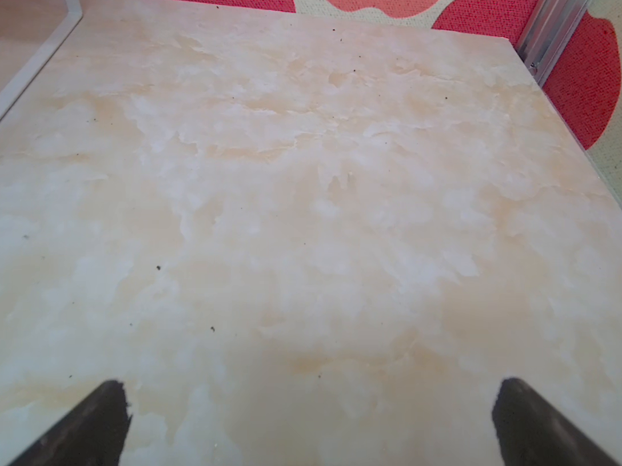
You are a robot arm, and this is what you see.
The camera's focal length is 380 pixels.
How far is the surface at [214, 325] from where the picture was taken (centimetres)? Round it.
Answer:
19 cm
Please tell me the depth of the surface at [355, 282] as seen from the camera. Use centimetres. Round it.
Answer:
21 cm
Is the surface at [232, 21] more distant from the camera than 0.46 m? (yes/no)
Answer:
no
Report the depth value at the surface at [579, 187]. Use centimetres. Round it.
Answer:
27 cm
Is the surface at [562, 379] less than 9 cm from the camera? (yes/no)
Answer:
no
